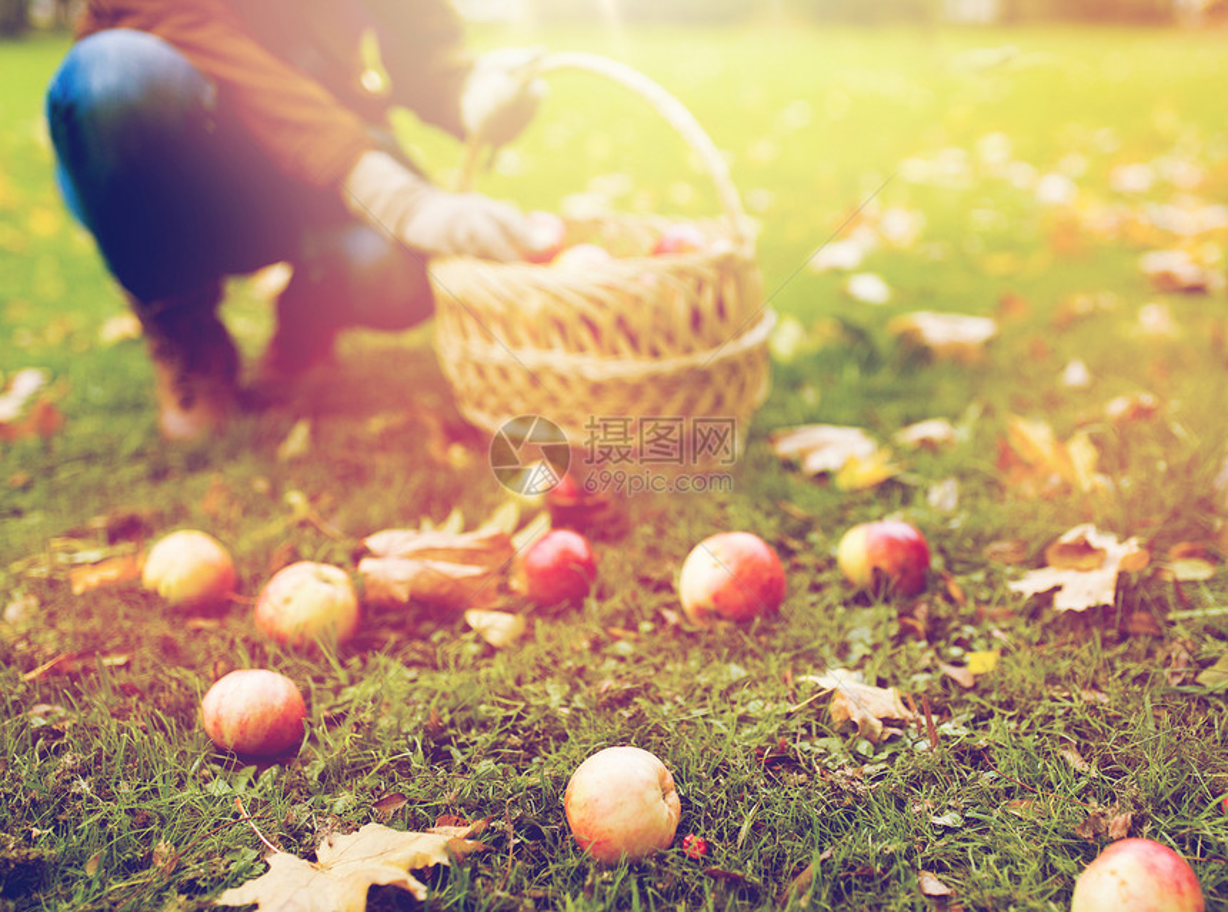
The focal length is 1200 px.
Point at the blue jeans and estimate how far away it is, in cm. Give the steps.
Position in the image: (207, 191)
Endpoints: (50, 89), (413, 323)
Apparent span = √((413 − 50)² + (323 − 89)²) = 432 px
Physical span ≈ 45.5 cm
Distance = focal length × physical span / apparent span = 1200 × 45.5 / 432 = 126.4 cm
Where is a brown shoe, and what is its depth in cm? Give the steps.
Position in the image: (190, 364)
Endpoints: (183, 296), (199, 438)
Apparent span = √((199 − 183)² + (438 − 296)²) = 143 px
Physical span ≈ 16.0 cm
Distance = focal length × physical span / apparent span = 1200 × 16.0 / 143 = 134.3 cm
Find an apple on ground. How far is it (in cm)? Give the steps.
Position in the image: (621, 805)
Endpoints: (571, 774), (673, 838)
Apparent span = √((673 − 571)² + (838 − 774)²) = 120 px
Physical span ≈ 8.4 cm
Distance = focal length × physical span / apparent span = 1200 × 8.4 / 120 = 84.0 cm
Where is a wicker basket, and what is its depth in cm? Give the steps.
Position in the image: (614, 318)
Endpoints: (446, 373), (760, 276)
Apparent span = √((760 − 446)² + (373 − 276)²) = 329 px
Physical span ≈ 32.7 cm
Distance = focal length × physical span / apparent span = 1200 × 32.7 / 329 = 119.3 cm
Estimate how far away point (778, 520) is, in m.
1.201
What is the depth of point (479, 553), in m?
1.083
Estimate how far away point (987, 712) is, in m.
0.971
